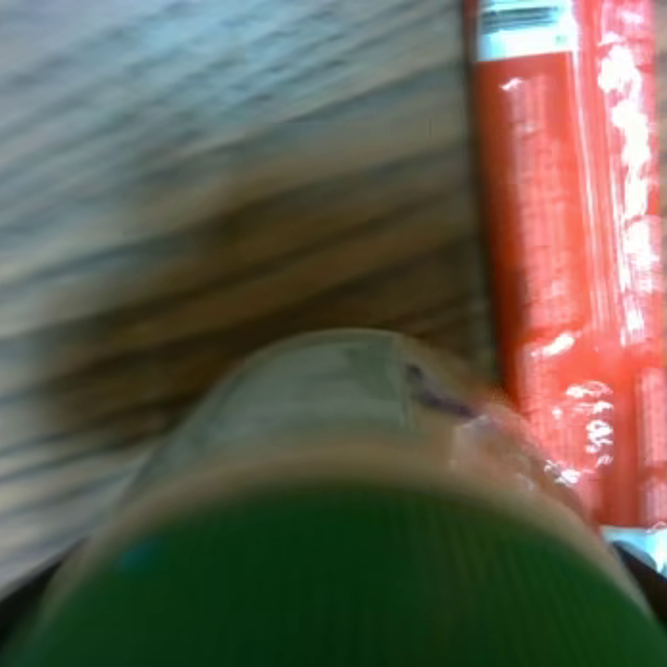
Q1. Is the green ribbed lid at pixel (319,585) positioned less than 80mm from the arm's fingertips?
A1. yes

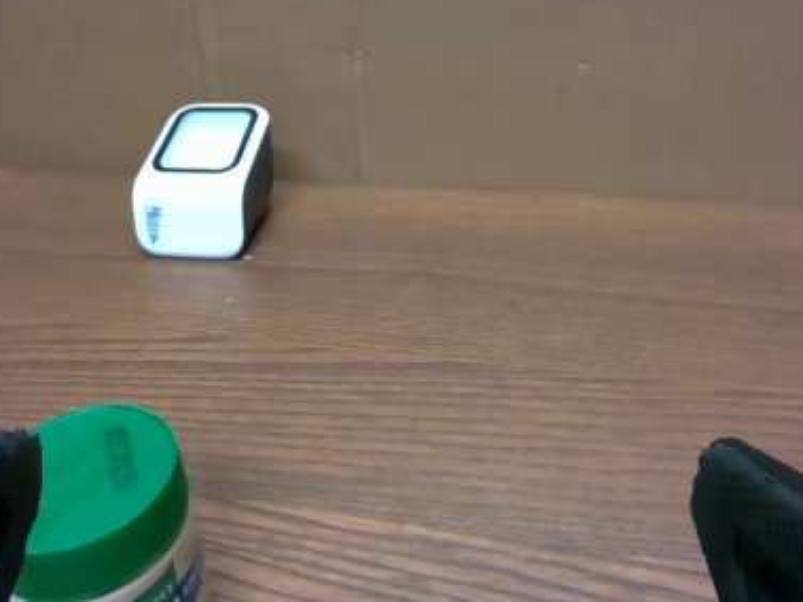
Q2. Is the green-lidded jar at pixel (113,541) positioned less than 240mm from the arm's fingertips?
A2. yes

